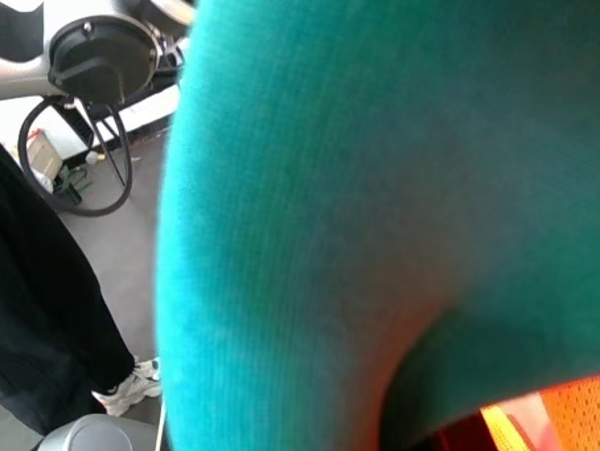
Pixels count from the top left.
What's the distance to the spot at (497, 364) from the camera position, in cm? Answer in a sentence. The photo places the spot at (497, 364) at a depth of 6.7 centimetres.
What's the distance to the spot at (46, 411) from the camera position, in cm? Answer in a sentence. The photo places the spot at (46, 411) at a depth of 90.0 centimetres.
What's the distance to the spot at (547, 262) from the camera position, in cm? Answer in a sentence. The photo places the spot at (547, 262) at a depth of 6.2 centimetres.
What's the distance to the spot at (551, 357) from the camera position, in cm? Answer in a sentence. The photo places the spot at (551, 357) at a depth of 6.8 centimetres.
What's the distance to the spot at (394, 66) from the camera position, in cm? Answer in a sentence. The photo places the spot at (394, 66) at a depth of 4.9 centimetres.
